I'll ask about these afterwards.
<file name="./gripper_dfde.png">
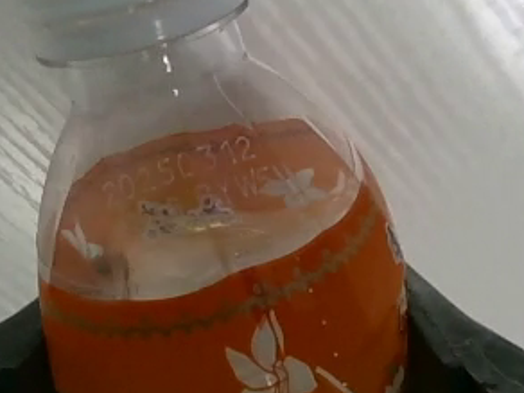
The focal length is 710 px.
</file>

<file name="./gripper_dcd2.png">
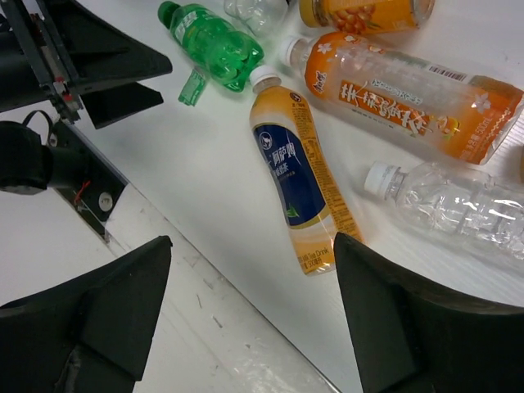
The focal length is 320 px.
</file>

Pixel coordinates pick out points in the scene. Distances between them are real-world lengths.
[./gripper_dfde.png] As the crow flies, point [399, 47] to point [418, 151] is 1.0 inches.
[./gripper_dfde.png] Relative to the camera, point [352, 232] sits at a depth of 3.8 inches.
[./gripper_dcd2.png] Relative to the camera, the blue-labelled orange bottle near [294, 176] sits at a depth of 11.8 inches.
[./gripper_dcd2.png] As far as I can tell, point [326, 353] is 13.6 inches from the camera.
